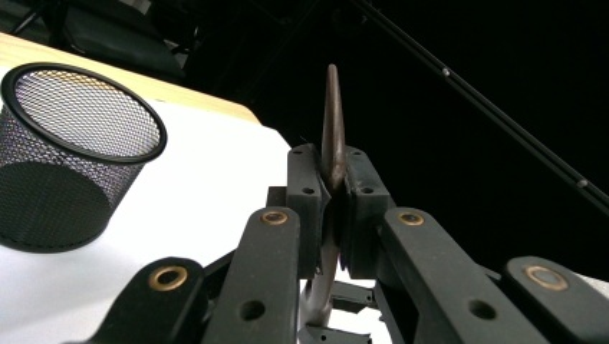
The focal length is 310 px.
Can you tell how far the surface at x=460, y=88 is from the camera (cm)?

It's about 101.7 centimetres away.

I'd like the distance from the camera to the surface at x=489, y=172. Measure in cm.

Somewhere near 100.6 centimetres.

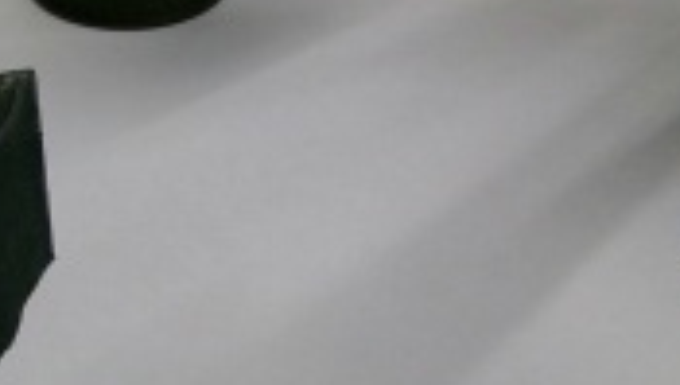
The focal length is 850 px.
Can you tell how far the surface at x=437, y=52 is from the camera (cm)?

It's about 33.7 centimetres away.

I'd like the distance from the camera to the surface at x=499, y=122. Measure in cm.

Somewhere near 30.6 centimetres.

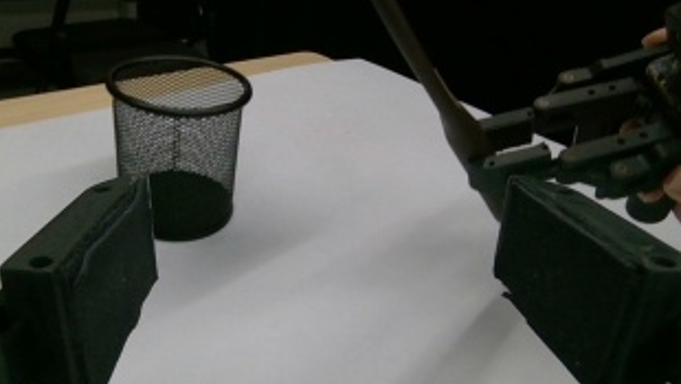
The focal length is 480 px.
Can you tell how far the surface at x=642, y=77 is from the camera (cm)?

It's about 27.1 centimetres away.

I'd like the distance from the camera to the surface at x=146, y=161. Measure in cm.

Somewhere near 28.4 centimetres.

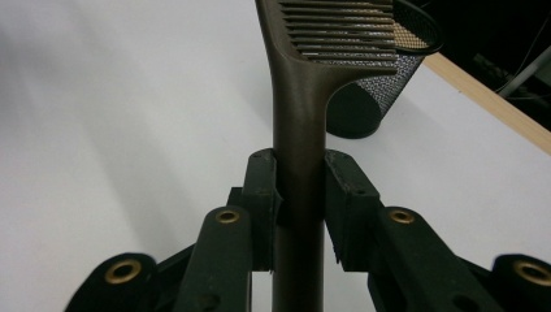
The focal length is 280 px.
Can you tell how far the surface at x=14, y=194 is from the camera (cm)?

It's about 18.3 centimetres away.

I'd like the distance from the camera to the surface at x=165, y=220. Measure in cm.

Somewhere near 19.1 centimetres.

